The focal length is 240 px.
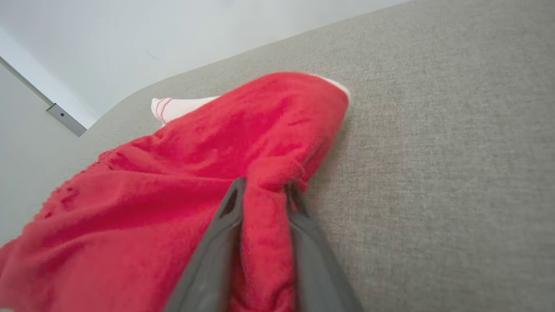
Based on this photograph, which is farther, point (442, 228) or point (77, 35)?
point (77, 35)

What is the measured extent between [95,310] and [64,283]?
23 mm

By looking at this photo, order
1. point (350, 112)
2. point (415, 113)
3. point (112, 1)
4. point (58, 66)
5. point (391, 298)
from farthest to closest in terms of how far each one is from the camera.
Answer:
point (58, 66), point (112, 1), point (350, 112), point (415, 113), point (391, 298)

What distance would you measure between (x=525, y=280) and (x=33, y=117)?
120.5 centimetres

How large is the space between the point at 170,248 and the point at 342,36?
235 mm

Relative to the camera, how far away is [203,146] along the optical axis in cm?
12.1

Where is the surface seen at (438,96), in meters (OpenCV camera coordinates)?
(0.083, -0.031, 0.125)

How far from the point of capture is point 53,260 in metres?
0.087

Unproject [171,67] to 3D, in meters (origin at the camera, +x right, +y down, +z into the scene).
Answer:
(-0.291, -0.241, 0.662)

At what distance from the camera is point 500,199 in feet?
0.264

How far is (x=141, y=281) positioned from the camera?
0.075m

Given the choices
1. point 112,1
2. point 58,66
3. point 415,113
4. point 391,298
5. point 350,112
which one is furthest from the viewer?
point 58,66

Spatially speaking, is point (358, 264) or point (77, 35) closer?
point (358, 264)

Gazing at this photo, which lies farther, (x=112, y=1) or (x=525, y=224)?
(x=112, y=1)

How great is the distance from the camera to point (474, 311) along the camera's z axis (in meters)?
0.062

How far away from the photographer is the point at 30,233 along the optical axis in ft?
0.282

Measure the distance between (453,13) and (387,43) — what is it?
0.178ft

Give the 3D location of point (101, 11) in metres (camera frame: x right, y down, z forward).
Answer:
(-0.443, -0.365, 0.602)

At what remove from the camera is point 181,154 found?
12.6 centimetres

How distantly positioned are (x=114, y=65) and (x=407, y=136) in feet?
2.775

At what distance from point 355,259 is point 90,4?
82.5 centimetres

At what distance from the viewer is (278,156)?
9.4cm

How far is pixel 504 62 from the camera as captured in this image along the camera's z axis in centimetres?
12.5
